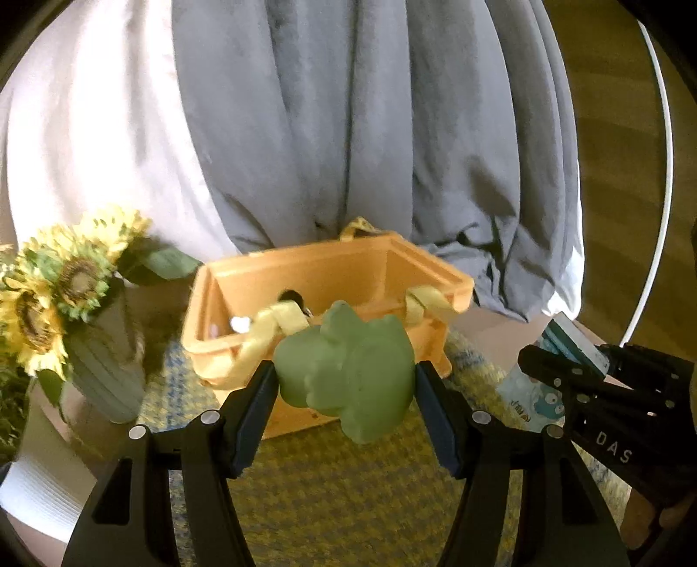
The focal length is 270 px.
the point at x=499, y=150 depth value: 13.3 in
depth at the point at x=514, y=394: 5.5 in
closer: the point at x=424, y=74 or the point at x=421, y=216: the point at x=424, y=74
